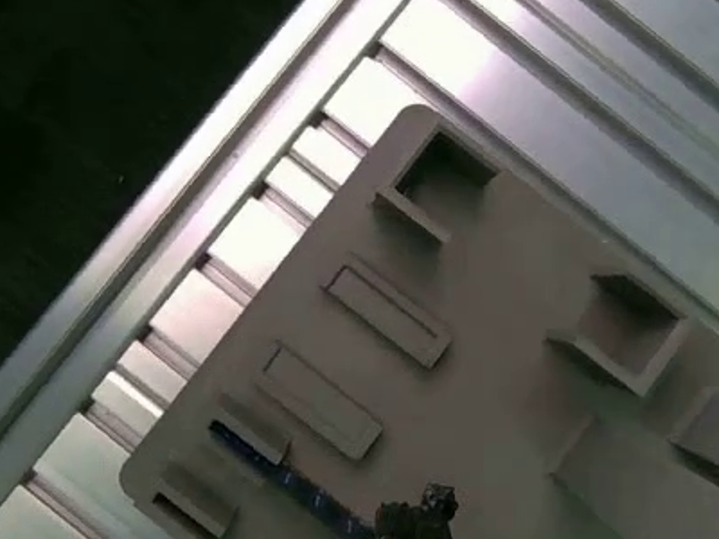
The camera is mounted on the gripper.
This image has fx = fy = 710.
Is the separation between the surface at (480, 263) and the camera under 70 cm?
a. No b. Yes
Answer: b
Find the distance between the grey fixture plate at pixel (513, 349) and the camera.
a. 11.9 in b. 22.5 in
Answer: a
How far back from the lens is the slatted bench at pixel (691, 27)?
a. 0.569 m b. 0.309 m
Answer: b
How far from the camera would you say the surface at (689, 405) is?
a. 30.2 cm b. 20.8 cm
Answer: a
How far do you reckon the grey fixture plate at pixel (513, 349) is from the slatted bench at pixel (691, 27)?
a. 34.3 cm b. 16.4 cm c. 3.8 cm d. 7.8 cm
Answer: b
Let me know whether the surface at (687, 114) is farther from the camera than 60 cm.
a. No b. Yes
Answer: a
